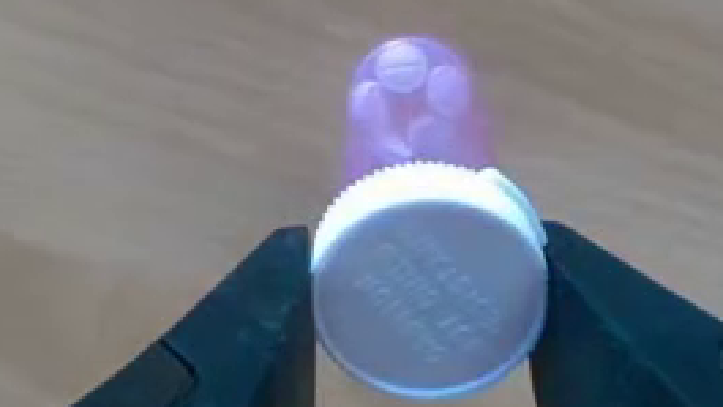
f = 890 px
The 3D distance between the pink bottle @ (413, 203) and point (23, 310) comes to 11.6 cm.
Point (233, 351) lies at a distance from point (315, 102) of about 10.2 cm.
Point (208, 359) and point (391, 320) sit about 2.6 cm from each other.
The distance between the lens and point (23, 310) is 17.6 cm.
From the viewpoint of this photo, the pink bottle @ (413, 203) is 8.8 cm away.
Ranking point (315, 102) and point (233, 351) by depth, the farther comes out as point (315, 102).
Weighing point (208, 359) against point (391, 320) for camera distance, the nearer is point (208, 359).
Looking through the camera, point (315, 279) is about 9.2 cm away.
